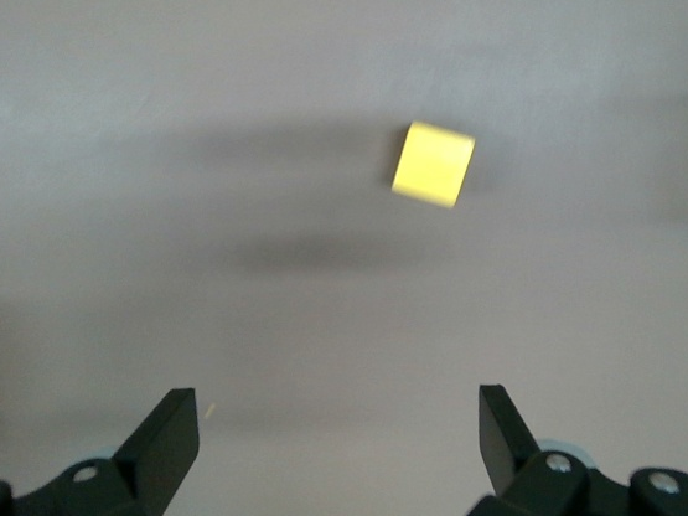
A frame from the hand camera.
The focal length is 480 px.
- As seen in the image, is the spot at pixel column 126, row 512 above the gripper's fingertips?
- No.
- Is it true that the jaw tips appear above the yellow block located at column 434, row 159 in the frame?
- No.
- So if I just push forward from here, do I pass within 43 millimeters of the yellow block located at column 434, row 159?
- no
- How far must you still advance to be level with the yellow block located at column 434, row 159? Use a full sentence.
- Along the gripper's pointing direction, the yellow block located at column 434, row 159 lies ahead of the fingertips by 194 millimeters.
